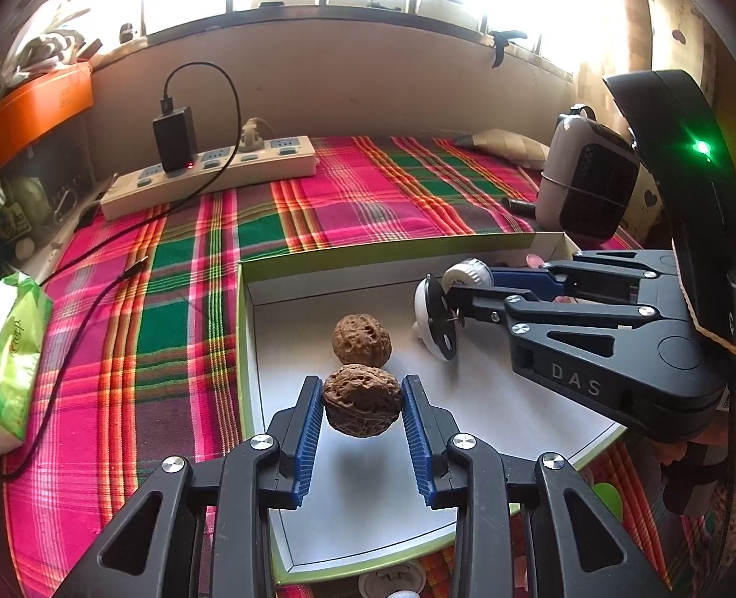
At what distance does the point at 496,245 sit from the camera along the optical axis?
19.1cm

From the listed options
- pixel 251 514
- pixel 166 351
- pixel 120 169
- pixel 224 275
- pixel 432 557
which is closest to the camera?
pixel 251 514

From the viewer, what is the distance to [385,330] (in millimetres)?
143

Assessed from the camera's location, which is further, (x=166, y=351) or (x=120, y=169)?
(x=120, y=169)

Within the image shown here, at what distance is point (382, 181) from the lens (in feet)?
0.992

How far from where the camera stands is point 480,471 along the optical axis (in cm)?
6.3

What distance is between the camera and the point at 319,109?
38.8cm

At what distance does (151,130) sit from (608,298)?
547mm

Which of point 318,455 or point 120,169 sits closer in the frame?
point 318,455

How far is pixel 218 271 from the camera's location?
190 millimetres

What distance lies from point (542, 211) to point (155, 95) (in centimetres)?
52.3

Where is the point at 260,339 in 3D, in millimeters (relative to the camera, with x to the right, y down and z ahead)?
(-58, 22, 154)

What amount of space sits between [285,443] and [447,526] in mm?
84

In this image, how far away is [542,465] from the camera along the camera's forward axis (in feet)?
0.203

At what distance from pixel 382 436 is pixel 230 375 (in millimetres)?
81

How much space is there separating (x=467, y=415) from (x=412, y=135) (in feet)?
1.520

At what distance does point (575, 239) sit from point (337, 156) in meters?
0.292

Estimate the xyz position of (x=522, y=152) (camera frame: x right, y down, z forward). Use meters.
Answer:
(0.241, -0.230, 0.384)

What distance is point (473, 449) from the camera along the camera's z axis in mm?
72

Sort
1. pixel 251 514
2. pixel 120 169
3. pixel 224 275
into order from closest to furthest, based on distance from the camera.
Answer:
pixel 251 514 → pixel 224 275 → pixel 120 169

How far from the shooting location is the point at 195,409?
125 mm

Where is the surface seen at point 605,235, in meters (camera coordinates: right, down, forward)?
(0.258, -0.071, 0.247)
